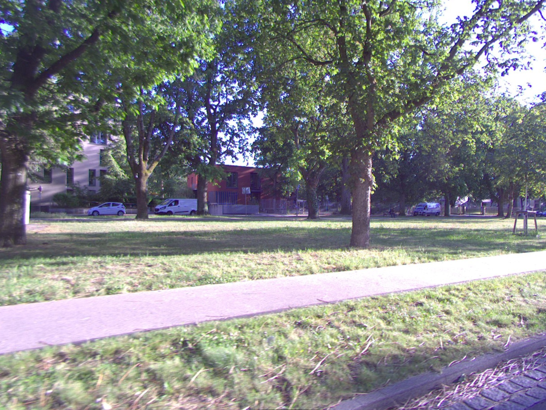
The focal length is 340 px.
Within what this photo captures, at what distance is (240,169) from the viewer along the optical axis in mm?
63442

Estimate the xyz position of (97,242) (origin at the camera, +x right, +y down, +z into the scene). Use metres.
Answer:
(-4.82, 0.99, 9.50)

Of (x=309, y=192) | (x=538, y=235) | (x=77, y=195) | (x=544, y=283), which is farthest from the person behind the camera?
(x=77, y=195)

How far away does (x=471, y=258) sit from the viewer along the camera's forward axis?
28.5 feet

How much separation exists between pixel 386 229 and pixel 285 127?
10.7m

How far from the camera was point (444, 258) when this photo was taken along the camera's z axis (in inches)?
331

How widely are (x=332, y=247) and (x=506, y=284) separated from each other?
4161 mm

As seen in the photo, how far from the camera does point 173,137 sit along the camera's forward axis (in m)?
29.1

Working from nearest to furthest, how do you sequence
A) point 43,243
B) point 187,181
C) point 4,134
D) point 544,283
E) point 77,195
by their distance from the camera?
point 544,283 < point 4,134 < point 43,243 < point 77,195 < point 187,181

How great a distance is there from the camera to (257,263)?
7.08 m

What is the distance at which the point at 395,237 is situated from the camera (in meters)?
12.3

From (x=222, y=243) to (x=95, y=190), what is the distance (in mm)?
45914

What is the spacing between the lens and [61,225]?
47.4ft

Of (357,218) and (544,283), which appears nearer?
(544,283)

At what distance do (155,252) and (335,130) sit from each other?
18.6 feet

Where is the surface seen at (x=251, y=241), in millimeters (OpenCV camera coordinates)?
(-693, 1136, 10996)

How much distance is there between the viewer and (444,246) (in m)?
10.4

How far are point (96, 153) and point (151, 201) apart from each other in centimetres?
995

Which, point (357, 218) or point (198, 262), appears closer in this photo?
point (198, 262)

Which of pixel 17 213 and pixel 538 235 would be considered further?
pixel 538 235

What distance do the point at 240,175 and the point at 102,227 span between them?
49.0 m

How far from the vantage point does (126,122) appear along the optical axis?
20.4 meters

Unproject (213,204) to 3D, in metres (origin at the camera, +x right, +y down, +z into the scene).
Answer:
(-9.21, 0.00, 52.47)
